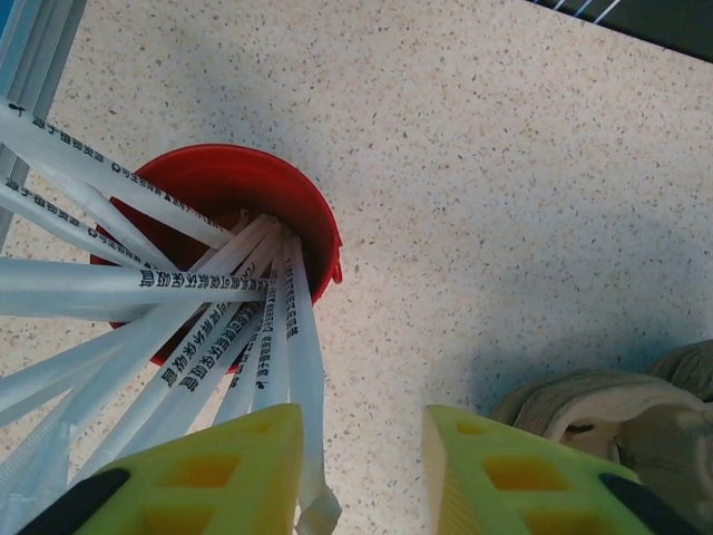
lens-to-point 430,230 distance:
31.3 cm
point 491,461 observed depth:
6.9 cm
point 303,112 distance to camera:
30.9 cm
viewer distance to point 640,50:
36.1 cm
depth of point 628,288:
33.4 cm
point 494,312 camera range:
31.4 cm
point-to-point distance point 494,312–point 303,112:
19.9 cm
